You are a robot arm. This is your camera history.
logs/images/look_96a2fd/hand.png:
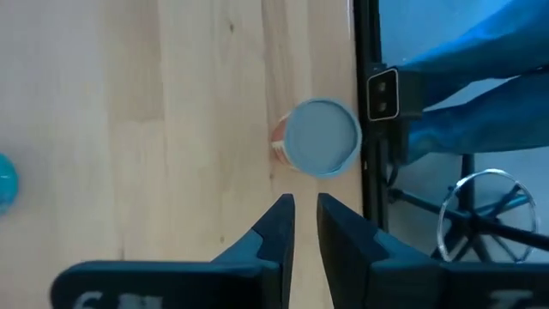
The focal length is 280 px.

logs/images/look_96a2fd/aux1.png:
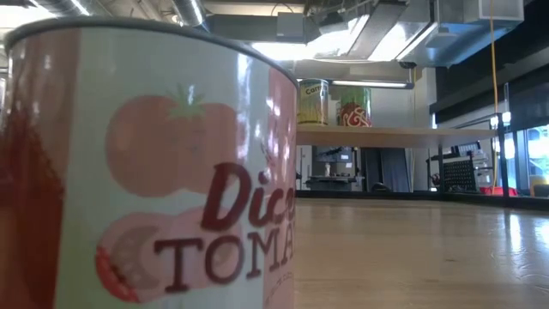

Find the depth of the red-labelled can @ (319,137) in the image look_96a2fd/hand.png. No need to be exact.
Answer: About 22 cm
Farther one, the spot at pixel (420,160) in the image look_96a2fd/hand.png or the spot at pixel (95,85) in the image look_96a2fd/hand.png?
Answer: The spot at pixel (420,160) in the image look_96a2fd/hand.png
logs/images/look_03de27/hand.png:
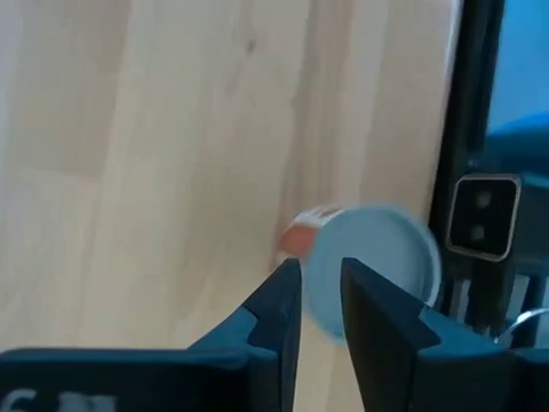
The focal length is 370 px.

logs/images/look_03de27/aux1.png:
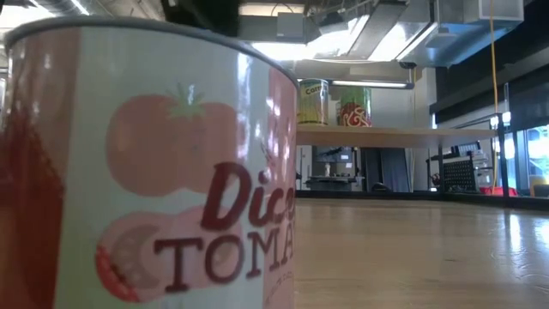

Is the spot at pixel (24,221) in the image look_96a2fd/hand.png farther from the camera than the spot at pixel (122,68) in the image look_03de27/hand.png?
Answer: Yes
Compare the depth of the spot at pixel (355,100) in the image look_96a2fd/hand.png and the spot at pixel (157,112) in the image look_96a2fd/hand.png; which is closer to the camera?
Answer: The spot at pixel (157,112) in the image look_96a2fd/hand.png
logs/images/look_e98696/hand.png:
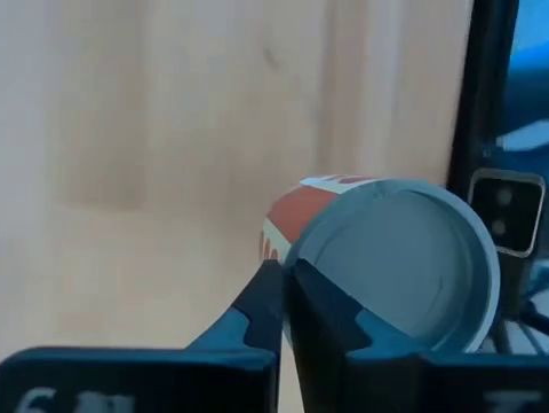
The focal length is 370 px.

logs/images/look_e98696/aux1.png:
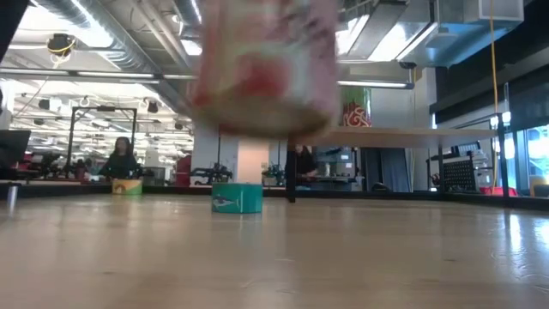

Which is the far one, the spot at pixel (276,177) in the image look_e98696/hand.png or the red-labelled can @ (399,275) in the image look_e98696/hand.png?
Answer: The spot at pixel (276,177) in the image look_e98696/hand.png
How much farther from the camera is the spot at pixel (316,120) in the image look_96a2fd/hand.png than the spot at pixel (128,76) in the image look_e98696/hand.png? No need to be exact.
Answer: 4 cm
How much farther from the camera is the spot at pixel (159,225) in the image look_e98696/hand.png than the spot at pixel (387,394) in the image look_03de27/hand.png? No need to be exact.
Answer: 13 cm
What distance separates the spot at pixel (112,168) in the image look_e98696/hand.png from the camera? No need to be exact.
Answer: About 18 cm
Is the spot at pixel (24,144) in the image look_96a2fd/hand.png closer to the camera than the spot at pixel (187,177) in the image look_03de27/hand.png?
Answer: No
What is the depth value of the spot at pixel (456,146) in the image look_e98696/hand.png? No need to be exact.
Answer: About 24 cm
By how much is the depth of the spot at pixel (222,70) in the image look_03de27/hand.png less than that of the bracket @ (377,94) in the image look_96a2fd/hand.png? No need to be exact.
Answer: 6 cm
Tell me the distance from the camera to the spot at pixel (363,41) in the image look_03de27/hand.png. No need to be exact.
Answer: About 21 cm
